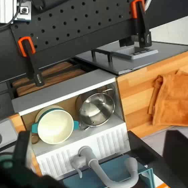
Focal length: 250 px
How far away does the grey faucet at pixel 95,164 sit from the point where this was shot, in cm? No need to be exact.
78
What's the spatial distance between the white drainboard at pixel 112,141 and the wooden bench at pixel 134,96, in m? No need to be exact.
0.17
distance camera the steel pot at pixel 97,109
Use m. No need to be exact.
0.87
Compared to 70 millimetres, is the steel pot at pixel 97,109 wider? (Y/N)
Y.
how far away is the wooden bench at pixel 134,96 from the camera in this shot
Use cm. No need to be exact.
81
